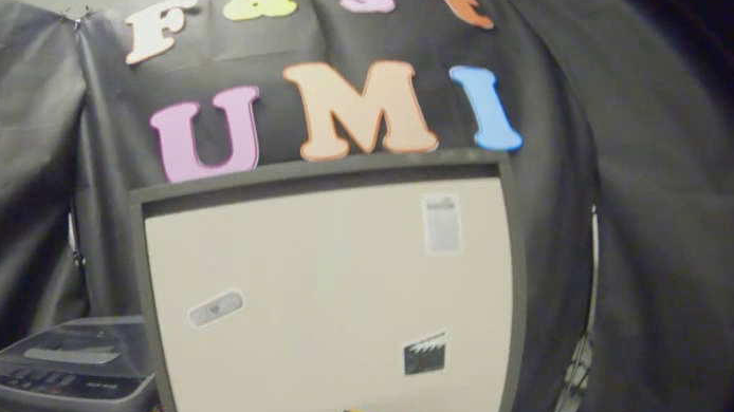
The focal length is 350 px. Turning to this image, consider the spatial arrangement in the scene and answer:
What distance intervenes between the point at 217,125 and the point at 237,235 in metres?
0.630

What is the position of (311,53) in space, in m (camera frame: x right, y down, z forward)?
(-0.105, -0.462, 0.821)

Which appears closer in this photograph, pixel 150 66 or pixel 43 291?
pixel 43 291

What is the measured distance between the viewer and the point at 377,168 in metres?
0.287

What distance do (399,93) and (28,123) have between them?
0.927 meters

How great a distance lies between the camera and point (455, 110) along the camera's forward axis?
844 millimetres

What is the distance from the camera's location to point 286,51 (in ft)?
2.685

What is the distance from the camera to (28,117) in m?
0.539

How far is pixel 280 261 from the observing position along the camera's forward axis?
262mm

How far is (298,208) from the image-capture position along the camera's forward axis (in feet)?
0.891

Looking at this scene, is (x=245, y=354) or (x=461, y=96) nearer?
(x=245, y=354)

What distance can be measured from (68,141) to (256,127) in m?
0.524

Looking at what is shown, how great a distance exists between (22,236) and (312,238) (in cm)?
73.9

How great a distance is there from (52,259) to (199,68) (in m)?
0.690

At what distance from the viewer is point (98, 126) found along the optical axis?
720mm

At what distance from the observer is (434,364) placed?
0.892 ft

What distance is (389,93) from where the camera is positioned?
814mm

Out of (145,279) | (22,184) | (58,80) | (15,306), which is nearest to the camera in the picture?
(145,279)

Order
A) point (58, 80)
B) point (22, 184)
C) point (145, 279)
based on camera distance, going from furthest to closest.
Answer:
point (58, 80) → point (22, 184) → point (145, 279)

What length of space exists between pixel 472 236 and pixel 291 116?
2.044 ft

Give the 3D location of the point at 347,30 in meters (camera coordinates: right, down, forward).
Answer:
(-0.005, -0.556, 0.839)

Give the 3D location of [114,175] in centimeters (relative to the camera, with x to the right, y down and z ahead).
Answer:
(-62.2, -12.4, 71.7)
